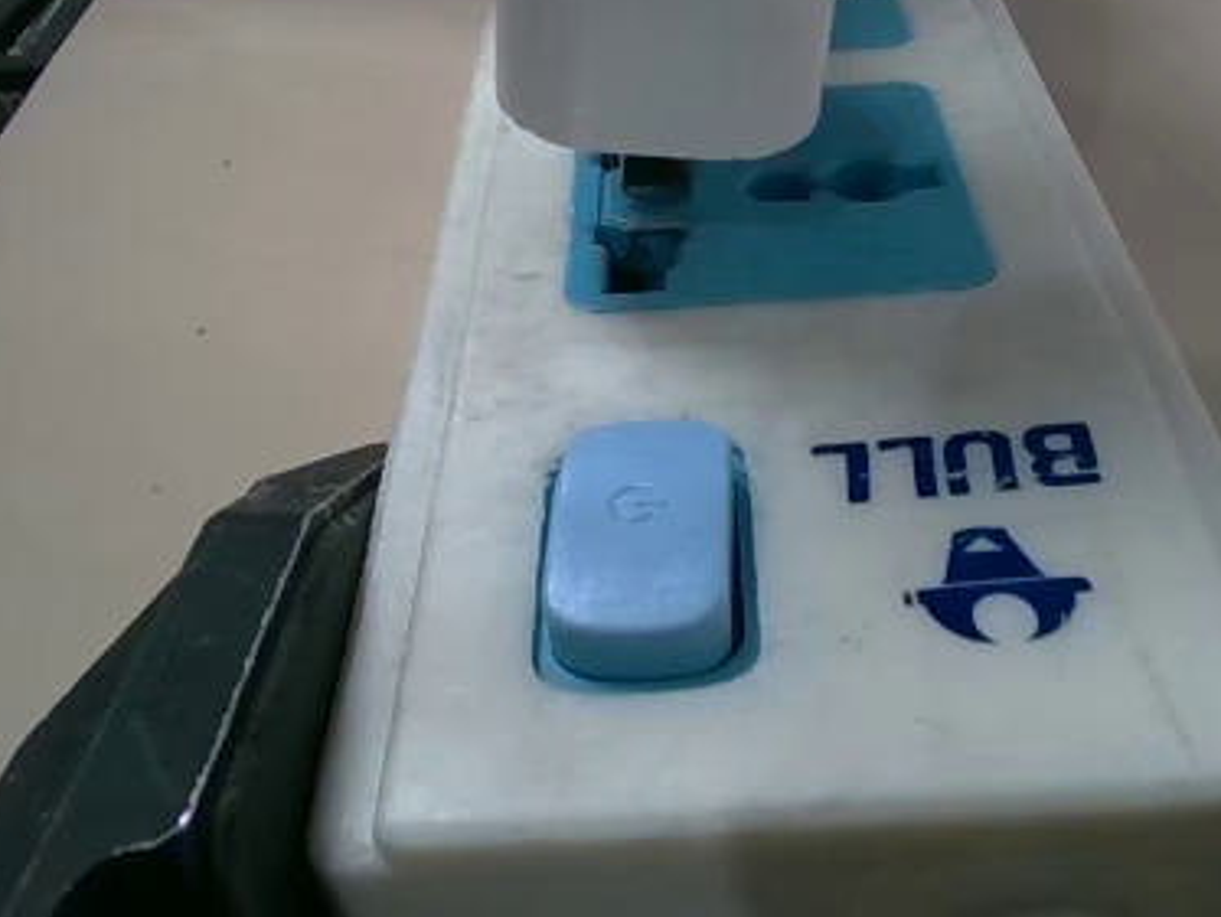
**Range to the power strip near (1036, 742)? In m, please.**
Roughly 0.064 m.

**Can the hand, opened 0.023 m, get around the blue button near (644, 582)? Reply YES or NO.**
YES.

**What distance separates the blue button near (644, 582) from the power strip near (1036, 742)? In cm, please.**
Roughly 2.1 cm.

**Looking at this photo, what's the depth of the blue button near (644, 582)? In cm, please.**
Roughly 6.9 cm.

